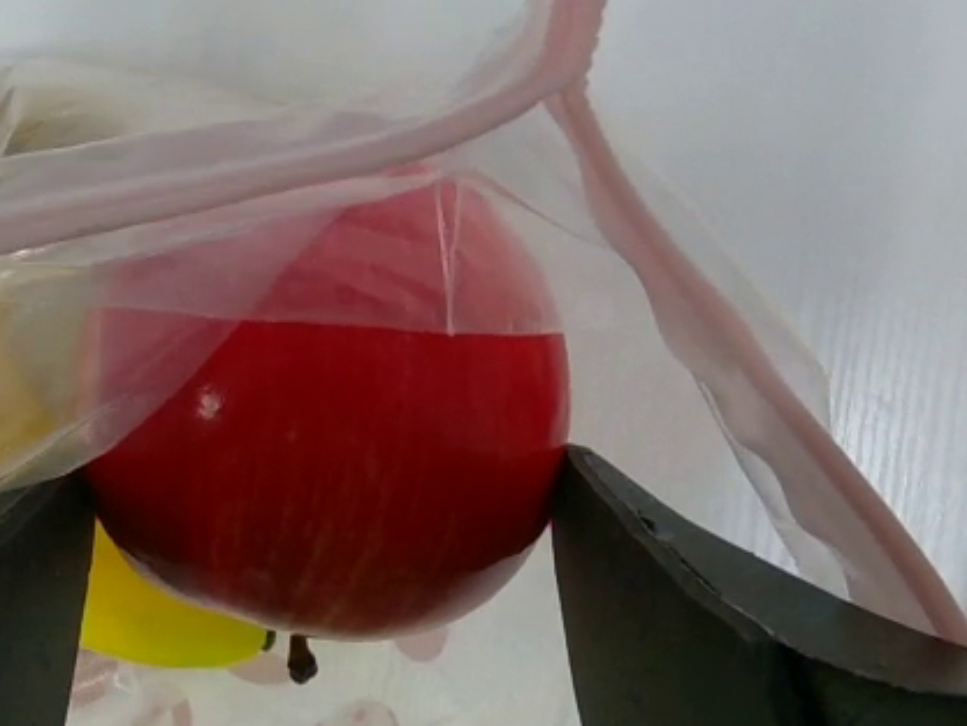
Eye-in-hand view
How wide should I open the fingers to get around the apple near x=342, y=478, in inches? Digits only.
2.7
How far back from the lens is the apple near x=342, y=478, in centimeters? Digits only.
11.6
